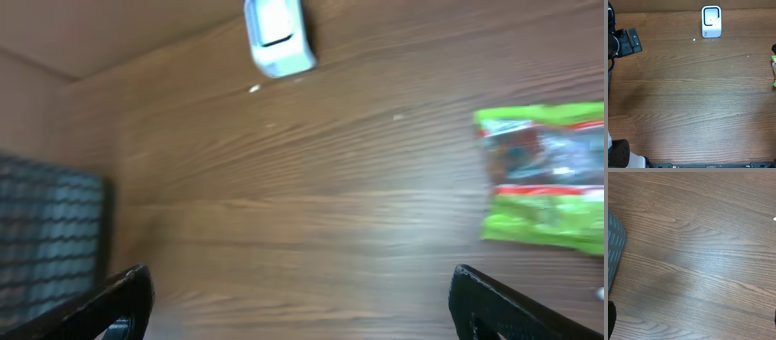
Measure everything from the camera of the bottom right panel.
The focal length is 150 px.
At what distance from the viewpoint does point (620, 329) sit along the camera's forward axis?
39.3 cm

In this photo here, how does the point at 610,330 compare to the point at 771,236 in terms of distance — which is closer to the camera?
the point at 610,330

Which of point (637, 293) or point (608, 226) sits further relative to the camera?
point (637, 293)

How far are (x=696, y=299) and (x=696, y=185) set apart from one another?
12.40 inches

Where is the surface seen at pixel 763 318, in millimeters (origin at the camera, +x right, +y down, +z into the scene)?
(200, 175, 420)

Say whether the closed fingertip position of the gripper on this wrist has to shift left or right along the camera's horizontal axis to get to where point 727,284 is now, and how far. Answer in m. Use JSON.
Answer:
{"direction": "right", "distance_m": 0.097}

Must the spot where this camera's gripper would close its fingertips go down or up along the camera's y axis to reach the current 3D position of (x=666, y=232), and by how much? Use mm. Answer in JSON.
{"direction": "up", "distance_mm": 99}

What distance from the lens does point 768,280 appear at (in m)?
0.426

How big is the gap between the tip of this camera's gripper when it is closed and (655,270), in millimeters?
326

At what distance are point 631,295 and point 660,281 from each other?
0.085 metres

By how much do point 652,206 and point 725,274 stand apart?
273 mm

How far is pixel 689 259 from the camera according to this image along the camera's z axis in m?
0.414

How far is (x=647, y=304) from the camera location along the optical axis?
0.401 m

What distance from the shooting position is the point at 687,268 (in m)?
0.413

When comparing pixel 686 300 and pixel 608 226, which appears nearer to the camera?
pixel 608 226

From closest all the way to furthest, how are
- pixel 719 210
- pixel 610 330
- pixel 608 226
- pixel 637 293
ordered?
1. pixel 610 330
2. pixel 608 226
3. pixel 637 293
4. pixel 719 210

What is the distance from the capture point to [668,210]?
1.369 feet

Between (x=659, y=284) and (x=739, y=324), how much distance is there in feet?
0.812

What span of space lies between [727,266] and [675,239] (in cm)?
16.1

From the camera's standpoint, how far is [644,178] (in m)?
0.417

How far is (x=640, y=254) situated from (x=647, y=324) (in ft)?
0.614

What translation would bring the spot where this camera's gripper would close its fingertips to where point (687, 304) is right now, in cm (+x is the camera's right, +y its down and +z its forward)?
(-1.3, 9.7, 31.2)

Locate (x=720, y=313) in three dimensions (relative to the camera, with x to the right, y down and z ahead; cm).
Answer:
(7.9, 15.8, 41.2)

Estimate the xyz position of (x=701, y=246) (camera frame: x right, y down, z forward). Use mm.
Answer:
(28, -26, 418)

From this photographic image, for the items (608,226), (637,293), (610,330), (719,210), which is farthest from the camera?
(719,210)

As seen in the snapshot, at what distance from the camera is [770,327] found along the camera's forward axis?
16.52 inches

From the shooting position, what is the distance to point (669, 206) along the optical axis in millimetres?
418
